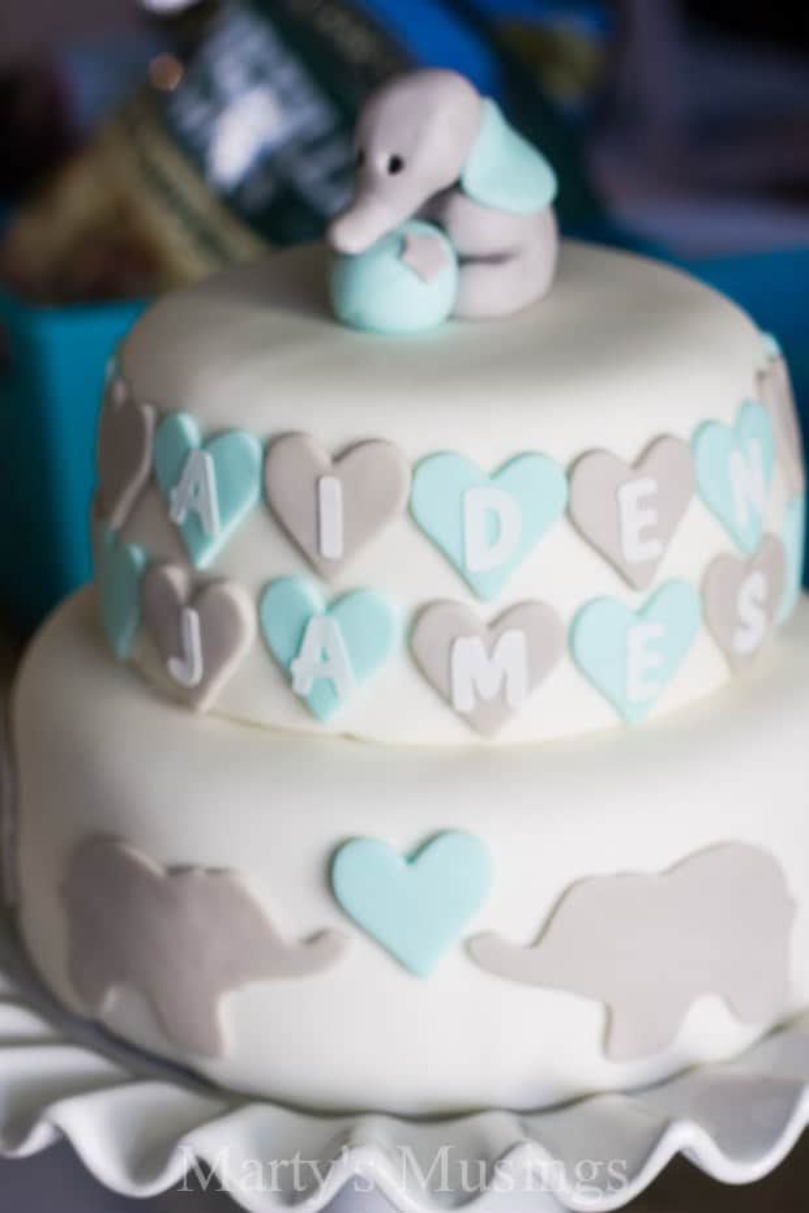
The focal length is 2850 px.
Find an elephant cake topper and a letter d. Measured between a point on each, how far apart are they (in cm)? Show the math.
Elephant cake topper: at (441, 210), depth ≈ 67.6 cm
Letter d: at (489, 528), depth ≈ 63.5 cm
Gap in the image plane ≈ 7.7 cm
Depth gap = 67.6 − 63.5 = 4.1 cm
Straight-line distance = √(gap in the image plane² + depth gap²) = √(7.7² + 4.1²) = 8.7 cm
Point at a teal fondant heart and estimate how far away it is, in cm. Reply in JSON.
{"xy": [414, 894], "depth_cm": 63.9}
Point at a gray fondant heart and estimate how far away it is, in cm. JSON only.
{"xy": [470, 626], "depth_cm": 63.8}
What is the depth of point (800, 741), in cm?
67.3
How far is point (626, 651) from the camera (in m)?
0.649
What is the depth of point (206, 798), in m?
0.655
